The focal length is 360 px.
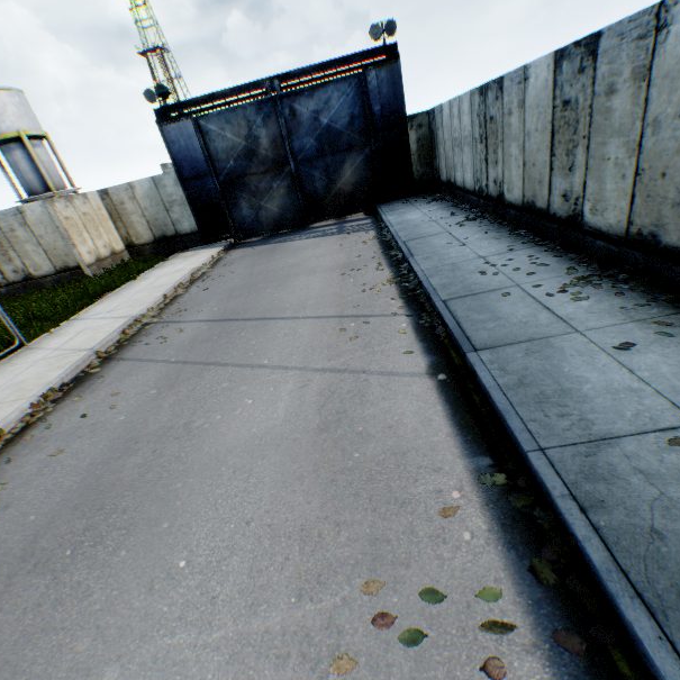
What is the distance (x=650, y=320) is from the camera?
4569mm

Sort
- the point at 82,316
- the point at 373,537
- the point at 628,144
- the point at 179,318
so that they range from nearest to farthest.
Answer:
the point at 373,537 → the point at 628,144 → the point at 179,318 → the point at 82,316

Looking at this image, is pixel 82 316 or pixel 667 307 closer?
pixel 667 307

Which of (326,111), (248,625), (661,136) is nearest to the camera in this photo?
(248,625)

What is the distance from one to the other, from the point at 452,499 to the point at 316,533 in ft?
4.17

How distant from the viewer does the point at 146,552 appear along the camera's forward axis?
3467 millimetres

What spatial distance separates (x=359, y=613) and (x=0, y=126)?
139ft

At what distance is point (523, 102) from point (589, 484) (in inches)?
334

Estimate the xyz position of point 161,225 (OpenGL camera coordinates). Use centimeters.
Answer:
(-916, 586, -1874)

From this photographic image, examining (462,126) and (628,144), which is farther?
(462,126)

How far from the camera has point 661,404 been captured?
3.37 m

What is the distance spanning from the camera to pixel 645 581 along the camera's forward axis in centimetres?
220

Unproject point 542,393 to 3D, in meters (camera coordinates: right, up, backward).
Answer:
(2.19, -0.59, -3.85)

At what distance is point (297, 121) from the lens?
657 inches

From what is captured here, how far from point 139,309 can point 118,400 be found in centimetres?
510

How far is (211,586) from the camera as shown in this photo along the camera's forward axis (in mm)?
3023

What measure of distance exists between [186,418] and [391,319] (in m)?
3.87

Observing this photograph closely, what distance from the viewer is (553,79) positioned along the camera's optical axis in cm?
677

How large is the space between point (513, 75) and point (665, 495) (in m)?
9.20

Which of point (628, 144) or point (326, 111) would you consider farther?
point (326, 111)

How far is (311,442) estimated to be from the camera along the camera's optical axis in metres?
4.30

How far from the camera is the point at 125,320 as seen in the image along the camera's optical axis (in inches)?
391

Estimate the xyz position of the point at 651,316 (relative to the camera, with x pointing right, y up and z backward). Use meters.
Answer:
(4.07, 0.30, -4.65)
